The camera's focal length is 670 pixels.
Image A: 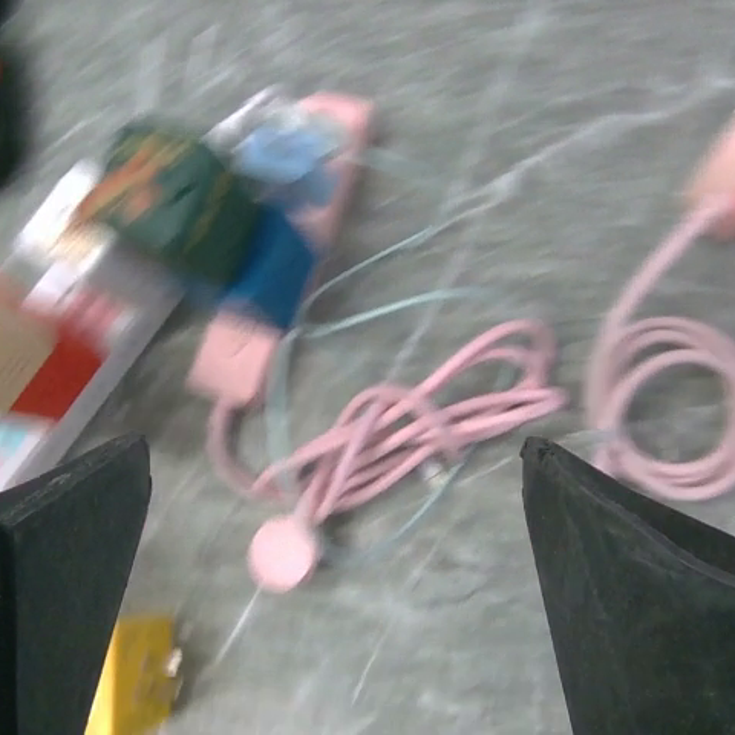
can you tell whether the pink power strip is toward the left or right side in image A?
left
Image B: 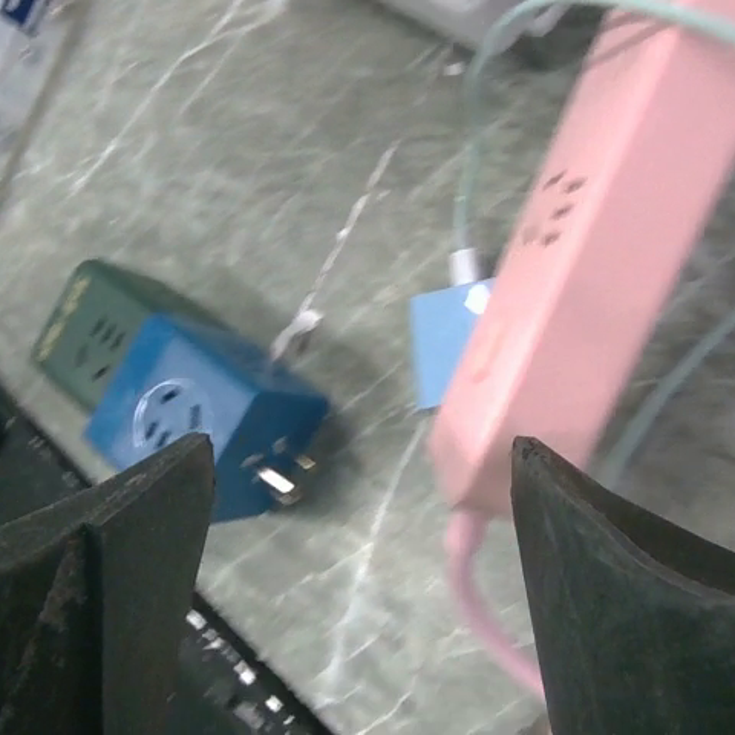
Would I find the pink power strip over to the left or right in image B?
right
